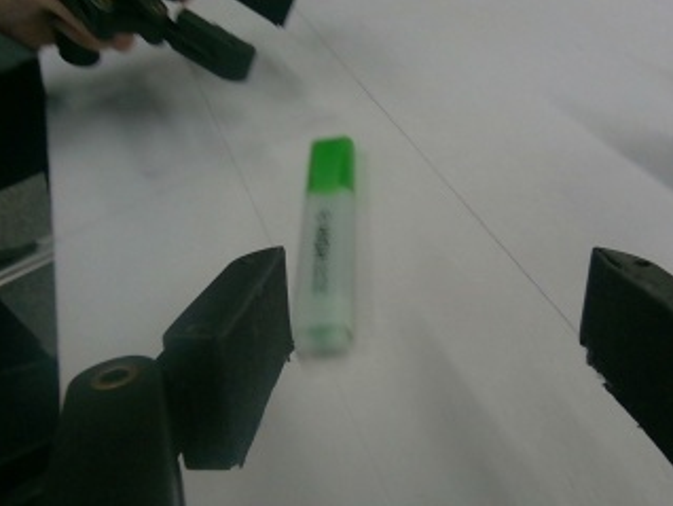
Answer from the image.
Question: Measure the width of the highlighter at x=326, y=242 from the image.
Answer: 2.7 cm

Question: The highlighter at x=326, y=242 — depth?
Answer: 20.6 cm

